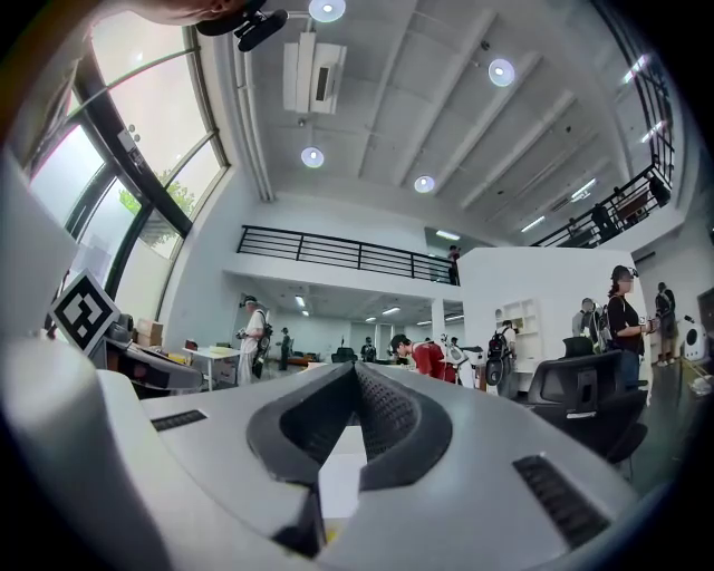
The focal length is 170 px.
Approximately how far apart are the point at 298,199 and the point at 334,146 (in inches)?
68.83

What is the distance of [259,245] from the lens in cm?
371.8

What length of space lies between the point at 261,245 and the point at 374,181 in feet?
12.763

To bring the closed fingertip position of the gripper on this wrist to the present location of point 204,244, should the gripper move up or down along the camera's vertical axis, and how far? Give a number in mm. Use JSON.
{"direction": "up", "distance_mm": 763}

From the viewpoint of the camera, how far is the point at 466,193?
4829 mm

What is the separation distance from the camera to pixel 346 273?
3.741 metres

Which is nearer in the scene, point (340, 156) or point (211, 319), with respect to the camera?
point (211, 319)

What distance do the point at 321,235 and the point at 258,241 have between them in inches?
62.41

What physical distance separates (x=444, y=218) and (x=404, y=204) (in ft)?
4.953

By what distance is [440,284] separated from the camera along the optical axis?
418.6 cm

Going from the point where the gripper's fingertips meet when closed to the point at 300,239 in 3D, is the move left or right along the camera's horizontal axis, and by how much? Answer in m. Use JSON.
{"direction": "left", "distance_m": 1.394}

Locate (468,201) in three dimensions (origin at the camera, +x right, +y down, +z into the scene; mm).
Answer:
(3854, -2868, 4961)

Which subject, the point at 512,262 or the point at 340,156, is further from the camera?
the point at 340,156

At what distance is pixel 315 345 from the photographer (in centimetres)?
678.7

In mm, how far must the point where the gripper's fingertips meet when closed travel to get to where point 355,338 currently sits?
7486

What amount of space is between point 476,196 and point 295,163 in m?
5.886

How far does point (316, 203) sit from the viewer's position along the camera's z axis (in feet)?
14.353

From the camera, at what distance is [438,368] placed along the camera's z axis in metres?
1.581

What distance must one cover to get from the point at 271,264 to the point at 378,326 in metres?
5.431

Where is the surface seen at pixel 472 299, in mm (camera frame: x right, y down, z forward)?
(2911, 414, 3804)

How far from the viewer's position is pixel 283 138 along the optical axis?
11.324 feet

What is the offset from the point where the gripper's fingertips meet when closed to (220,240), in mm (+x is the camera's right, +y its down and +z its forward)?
(-2858, -948, 2795)

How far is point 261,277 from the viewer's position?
3370 mm

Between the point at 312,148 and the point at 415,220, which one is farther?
the point at 415,220

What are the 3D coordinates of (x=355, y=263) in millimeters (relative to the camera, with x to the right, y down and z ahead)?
(-60, -479, 4128)
